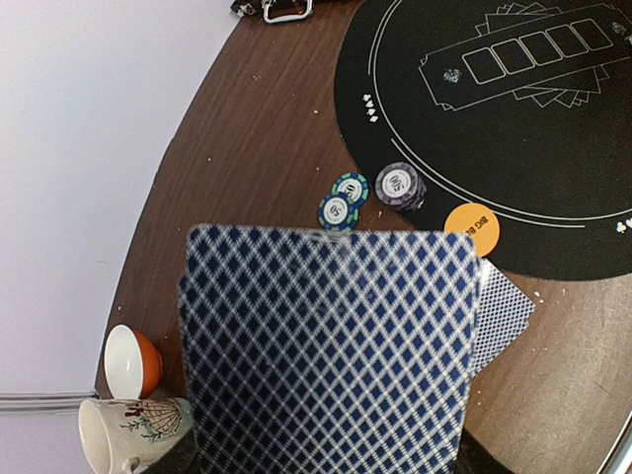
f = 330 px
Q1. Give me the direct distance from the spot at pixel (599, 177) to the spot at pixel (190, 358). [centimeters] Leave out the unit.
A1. 31.9

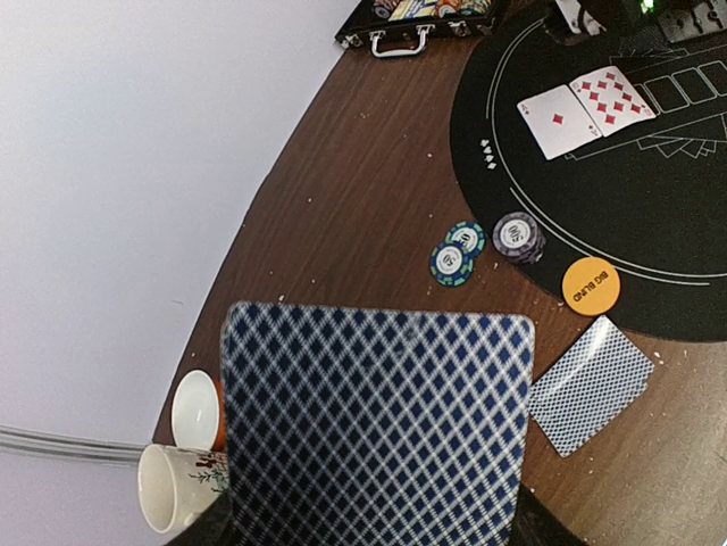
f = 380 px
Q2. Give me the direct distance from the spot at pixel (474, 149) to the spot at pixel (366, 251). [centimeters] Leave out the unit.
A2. 16.3

